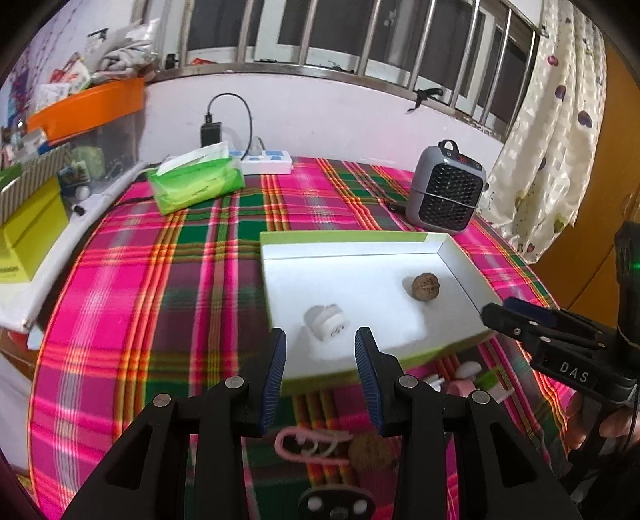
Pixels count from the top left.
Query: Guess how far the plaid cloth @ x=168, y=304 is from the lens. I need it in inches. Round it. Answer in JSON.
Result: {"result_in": 8}
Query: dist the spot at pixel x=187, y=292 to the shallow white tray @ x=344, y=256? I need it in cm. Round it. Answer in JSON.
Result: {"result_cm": 17}
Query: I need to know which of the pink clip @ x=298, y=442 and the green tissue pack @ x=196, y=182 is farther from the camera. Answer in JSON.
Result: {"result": "green tissue pack"}
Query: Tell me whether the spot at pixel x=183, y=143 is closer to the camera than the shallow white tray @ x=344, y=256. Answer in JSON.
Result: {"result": false}
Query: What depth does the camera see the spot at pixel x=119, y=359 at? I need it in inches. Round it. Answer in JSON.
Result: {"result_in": 6}
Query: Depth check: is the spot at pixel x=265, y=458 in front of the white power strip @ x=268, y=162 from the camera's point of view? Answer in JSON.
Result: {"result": true}
